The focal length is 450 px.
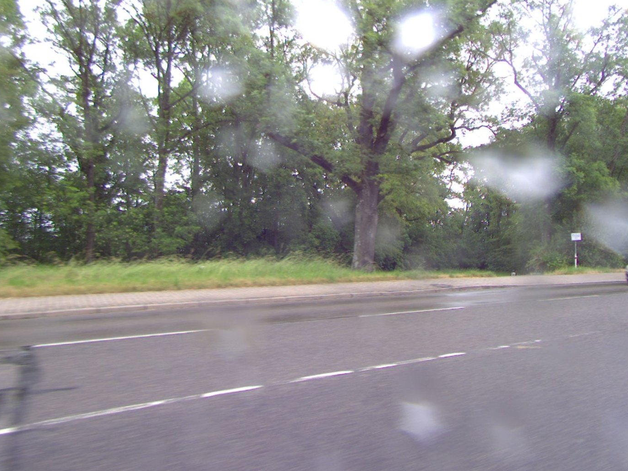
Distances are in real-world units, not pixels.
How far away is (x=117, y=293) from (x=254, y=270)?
5956mm

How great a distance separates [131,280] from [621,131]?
3647 cm

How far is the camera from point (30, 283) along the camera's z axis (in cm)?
1117

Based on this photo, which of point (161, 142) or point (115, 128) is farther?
point (115, 128)

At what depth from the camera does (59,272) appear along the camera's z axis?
45.6ft

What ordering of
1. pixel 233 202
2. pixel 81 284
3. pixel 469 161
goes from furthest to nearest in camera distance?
1. pixel 469 161
2. pixel 233 202
3. pixel 81 284

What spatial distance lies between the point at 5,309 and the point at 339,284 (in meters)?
8.82

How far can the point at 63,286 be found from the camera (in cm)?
1130

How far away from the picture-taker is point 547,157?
26.2 metres

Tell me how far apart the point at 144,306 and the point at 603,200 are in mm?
29108

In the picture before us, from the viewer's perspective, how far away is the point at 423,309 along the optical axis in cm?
980

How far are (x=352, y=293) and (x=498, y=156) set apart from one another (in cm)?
1982

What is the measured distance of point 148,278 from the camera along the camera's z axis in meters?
12.9

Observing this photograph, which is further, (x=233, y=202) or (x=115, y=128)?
(x=115, y=128)

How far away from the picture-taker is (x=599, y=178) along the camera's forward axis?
27269 mm

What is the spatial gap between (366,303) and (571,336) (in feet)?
15.4

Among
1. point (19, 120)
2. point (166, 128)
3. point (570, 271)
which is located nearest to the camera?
point (19, 120)

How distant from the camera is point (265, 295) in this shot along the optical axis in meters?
11.8

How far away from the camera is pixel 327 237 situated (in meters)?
34.1

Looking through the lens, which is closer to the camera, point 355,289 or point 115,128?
point 355,289

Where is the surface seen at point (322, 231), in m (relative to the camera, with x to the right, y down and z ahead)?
(0.61, -0.32, 33.89)

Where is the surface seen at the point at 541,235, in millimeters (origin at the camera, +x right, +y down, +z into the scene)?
(14280, -8, 28876)

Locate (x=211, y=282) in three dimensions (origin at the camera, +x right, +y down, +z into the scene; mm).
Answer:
(-3021, 1346, 13220)
